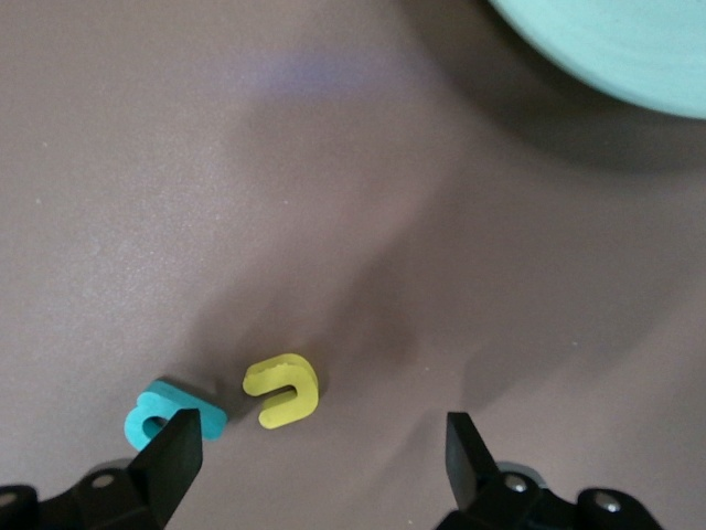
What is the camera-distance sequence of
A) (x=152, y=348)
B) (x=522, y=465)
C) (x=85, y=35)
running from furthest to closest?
(x=522, y=465) > (x=152, y=348) > (x=85, y=35)

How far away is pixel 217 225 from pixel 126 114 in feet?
0.147

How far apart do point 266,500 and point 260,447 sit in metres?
0.025

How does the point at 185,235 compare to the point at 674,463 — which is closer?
the point at 185,235

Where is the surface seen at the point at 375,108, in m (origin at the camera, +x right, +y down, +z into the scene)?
(0.006, -0.051, 0.139)

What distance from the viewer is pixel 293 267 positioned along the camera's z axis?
0.492 ft

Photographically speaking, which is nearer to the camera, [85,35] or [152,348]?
[85,35]

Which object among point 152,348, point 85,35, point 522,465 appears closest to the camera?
point 85,35

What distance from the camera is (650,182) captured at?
148 millimetres

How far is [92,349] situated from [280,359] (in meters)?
0.068

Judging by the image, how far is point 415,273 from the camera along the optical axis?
6.02 inches

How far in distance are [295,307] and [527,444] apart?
0.361ft

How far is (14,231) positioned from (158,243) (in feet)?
0.155

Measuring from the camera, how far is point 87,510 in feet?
0.315

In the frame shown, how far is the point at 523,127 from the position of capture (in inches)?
5.58

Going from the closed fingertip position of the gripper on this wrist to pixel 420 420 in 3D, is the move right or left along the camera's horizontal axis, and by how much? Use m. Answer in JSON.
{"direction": "right", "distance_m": 0.036}

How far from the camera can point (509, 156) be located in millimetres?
144

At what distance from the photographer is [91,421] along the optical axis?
0.160 meters

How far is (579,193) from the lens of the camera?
5.84 inches

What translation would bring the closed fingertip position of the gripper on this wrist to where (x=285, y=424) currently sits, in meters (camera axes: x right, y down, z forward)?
(-0.016, 0.001, 0.001)

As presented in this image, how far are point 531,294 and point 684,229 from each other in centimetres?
6.0

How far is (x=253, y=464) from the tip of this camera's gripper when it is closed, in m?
0.035

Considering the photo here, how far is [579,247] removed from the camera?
6.04 inches

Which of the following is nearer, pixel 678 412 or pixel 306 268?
pixel 306 268

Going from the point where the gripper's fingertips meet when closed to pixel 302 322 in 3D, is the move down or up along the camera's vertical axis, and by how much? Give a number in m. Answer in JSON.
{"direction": "up", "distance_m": 0.039}

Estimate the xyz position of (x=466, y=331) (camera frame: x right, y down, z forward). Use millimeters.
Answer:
(41, 24, 159)

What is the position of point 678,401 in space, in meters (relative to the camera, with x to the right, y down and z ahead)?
(0.131, 0.055, 0.171)
